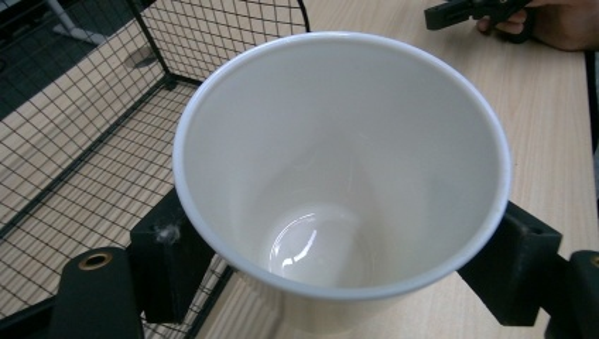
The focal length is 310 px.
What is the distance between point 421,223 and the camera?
8.6 cm

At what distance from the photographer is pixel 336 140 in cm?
9.8

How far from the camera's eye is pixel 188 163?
0.199 feet

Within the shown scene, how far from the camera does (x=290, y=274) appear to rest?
130mm

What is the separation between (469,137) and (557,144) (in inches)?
11.64

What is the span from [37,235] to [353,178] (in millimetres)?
303

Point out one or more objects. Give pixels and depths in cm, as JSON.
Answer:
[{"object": "white cup", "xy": [339, 185], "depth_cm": 12.3}]

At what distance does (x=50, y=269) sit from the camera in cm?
25.0

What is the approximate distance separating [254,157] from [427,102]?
0.049 m

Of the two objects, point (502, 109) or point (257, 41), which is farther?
point (257, 41)

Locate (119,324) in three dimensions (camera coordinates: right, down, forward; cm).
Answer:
(-2.8, 2.4, 4.8)

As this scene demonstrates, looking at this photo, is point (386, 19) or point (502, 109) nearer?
point (502, 109)

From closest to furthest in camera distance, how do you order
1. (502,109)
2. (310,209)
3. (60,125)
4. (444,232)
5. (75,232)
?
(444,232), (310,209), (75,232), (502,109), (60,125)

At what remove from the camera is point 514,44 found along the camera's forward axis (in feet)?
1.205

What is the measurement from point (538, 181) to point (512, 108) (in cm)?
8.9

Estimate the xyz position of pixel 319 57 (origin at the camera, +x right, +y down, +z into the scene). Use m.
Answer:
(0.005, -0.029, 0.078)

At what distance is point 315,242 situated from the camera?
0.453ft

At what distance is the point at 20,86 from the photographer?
1475mm
